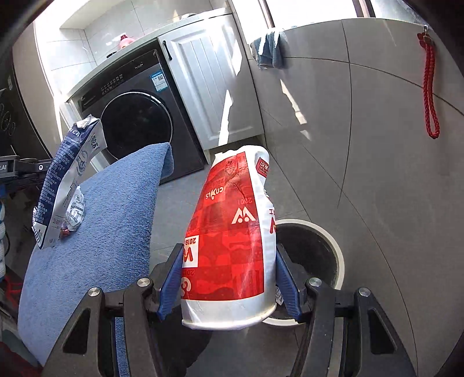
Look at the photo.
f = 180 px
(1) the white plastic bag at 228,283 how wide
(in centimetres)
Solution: Looks like 5.6 cm.
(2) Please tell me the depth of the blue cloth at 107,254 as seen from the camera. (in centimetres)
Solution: 21.5 cm or so.
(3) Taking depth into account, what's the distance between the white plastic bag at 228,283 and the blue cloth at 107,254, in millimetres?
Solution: Around 225 mm, point to point.
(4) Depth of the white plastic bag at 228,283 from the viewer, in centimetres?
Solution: Estimated at 8.9 cm.
